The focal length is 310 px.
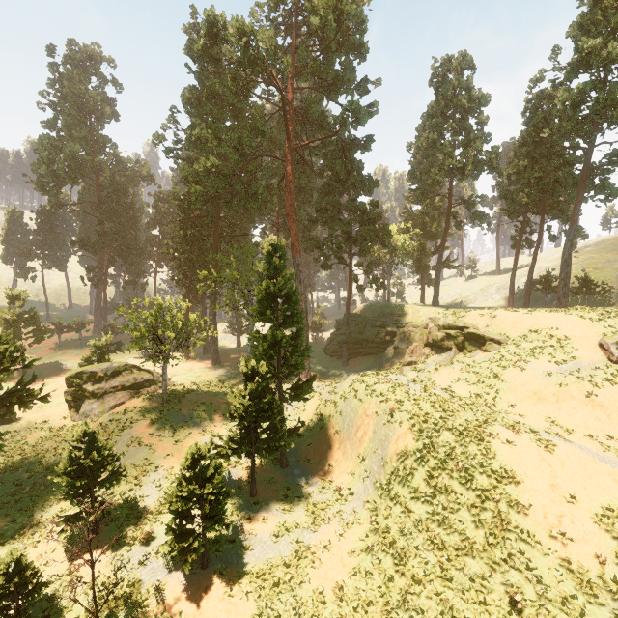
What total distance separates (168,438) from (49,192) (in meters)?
61.1

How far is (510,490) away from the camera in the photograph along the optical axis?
47.2ft

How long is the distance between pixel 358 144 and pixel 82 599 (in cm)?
4426

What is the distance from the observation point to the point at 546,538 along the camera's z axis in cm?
1256

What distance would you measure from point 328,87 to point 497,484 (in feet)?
127

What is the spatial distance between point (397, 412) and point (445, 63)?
41.7m

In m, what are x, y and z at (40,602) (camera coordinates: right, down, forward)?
(-11.59, 12.63, 13.31)

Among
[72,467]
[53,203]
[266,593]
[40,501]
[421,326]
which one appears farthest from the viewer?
[53,203]

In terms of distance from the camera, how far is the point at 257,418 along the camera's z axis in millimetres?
19375

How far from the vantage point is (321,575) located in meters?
14.4

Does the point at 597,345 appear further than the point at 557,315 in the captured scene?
No

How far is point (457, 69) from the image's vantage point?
1414 inches

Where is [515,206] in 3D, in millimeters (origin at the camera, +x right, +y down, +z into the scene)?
(24352, -12148, 36500)

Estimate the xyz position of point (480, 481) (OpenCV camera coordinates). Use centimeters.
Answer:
(835, 840, 1505)

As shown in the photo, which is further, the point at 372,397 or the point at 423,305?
the point at 423,305

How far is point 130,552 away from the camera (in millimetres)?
15391

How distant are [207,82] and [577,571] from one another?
47.2 metres

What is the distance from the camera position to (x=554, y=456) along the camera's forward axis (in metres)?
15.4

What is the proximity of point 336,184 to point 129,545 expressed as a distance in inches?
1469

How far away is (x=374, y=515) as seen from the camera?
56.0ft

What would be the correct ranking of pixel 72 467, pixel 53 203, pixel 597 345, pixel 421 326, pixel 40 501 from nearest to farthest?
pixel 72 467 < pixel 40 501 < pixel 597 345 < pixel 421 326 < pixel 53 203

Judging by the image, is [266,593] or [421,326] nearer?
[266,593]

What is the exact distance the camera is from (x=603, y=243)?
5606cm
